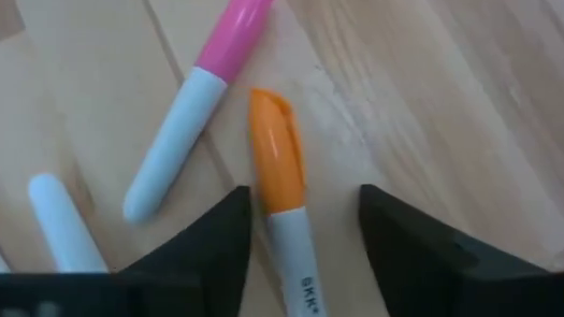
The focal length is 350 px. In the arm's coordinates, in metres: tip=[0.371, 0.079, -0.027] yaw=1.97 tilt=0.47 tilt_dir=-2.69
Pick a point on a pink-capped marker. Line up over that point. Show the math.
Pink-capped marker: pixel (200, 92)
Where the gripper would land: (305, 196)
Offset right in the picture ≈ -0.029 m
Offset up in the picture ≈ 0.029 m
Picture right, in the arm's axes = (cos(yaw), sin(yaw)) = (cos(1.97), sin(1.97)) = (-0.389, 0.921)
Picture up, in the arm's axes = (-sin(yaw), cos(yaw)) = (-0.921, -0.389)
Move = offset right × picture right + offset up × picture up = -0.029 × (-0.389, 0.921) + 0.029 × (-0.921, -0.389) = (-0.015, -0.038) m
New position = tip + move = (0.371, 0.079) + (-0.015, -0.038) = (0.356, 0.041) m
Distance to move = √((-0.015)² + (-0.038)²) = 0.041 m
Lined up to begin with (within 0.02 m)? 0.041 ≥ 0.02, so no
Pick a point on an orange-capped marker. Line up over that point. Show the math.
Orange-capped marker: pixel (282, 184)
Where the gripper would land: (305, 196)
Offset right in the picture ≈ -0.008 m
Offset up in the picture ≈ 0.004 m
Picture right, in the arm's axes = (cos(yaw), sin(yaw)) = (cos(1.97), sin(1.97)) = (-0.389, 0.921)
Picture up, in the arm's axes = (-sin(yaw), cos(yaw)) = (-0.921, -0.389)
Move = offset right × picture right + offset up × picture up = -0.008 × (-0.389, 0.921) + 0.004 × (-0.921, -0.389) = (-0.001, -0.009) m
New position = tip + move = (0.371, 0.079) + (-0.001, -0.009) = (0.370, 0.070) m
Distance to move = √((-0.001)² + (-0.009)²) = 0.009 m
Lined up to begin with (within 0.02 m)? 0.009 < 0.02, so yes
